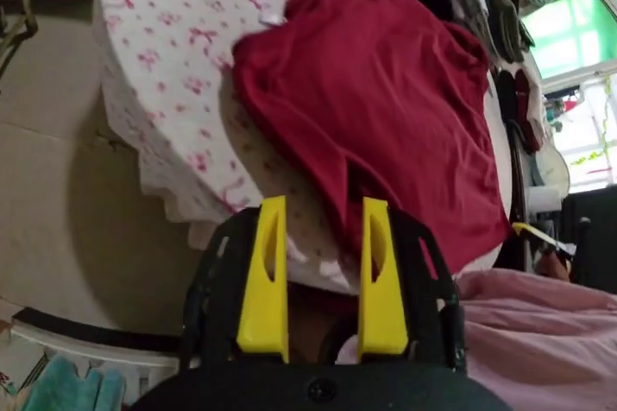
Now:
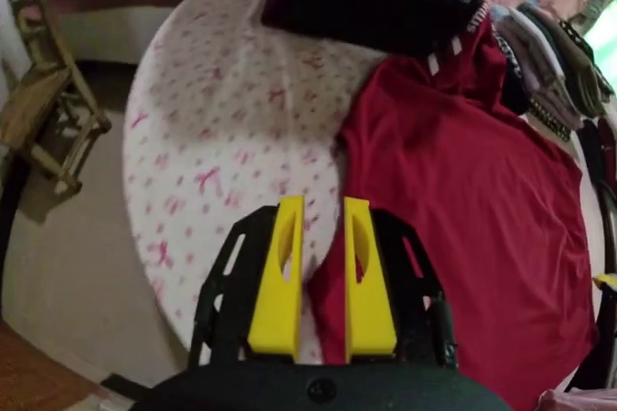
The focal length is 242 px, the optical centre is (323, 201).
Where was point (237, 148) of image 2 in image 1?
out of view
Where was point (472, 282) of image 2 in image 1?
[398, 105]
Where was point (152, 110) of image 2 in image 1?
out of view
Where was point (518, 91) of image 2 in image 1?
[443, 7]
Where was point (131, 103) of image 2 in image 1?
out of view
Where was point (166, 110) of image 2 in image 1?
out of view
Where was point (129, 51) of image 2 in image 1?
out of view
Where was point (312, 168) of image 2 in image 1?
out of view
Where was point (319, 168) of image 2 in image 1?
out of view
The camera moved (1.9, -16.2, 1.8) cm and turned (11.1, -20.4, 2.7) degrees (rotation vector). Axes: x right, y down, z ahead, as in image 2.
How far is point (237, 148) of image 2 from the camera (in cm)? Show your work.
Same point in image 1: out of view, so can't triangulate
Depth by eye ~ 20.9 cm
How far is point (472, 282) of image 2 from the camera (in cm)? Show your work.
Same point in image 1: (398, 105)
Lens distortion: too large to triangulate
Depth by eye ~ 22.7 cm
